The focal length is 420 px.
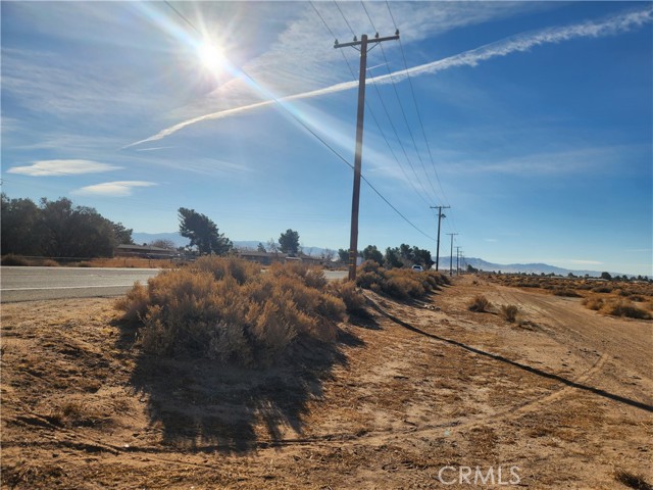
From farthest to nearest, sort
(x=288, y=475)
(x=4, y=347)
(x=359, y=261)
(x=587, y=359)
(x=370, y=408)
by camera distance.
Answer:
1. (x=359, y=261)
2. (x=587, y=359)
3. (x=370, y=408)
4. (x=4, y=347)
5. (x=288, y=475)

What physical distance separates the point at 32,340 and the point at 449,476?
5.46 m

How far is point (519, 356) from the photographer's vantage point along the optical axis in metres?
11.1

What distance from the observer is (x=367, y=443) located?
16.6ft

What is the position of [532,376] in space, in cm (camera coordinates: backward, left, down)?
(-912, -449, 286)

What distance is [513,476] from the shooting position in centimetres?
444

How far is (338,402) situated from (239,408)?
5.34 ft

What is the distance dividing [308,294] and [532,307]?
2033cm

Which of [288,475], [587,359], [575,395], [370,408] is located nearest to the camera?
[288,475]

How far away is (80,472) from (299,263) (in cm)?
1317

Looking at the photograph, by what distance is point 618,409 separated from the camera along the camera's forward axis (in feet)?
23.1

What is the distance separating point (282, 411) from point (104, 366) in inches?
96.0

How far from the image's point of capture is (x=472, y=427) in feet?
19.1

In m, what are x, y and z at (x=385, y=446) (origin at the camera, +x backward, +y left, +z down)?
(-5.01, -0.70, 2.42)

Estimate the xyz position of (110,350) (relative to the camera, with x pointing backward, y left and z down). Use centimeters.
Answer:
(-600, 310, 152)

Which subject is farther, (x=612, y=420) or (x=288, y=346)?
(x=288, y=346)

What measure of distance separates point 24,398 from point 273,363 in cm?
392

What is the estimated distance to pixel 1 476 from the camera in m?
3.24

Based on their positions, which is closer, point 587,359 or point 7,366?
point 7,366

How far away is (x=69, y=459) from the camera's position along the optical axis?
3604mm

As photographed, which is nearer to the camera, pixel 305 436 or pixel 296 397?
pixel 305 436

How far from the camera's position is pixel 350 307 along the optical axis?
15.0 metres

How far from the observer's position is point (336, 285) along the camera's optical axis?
53.0 feet
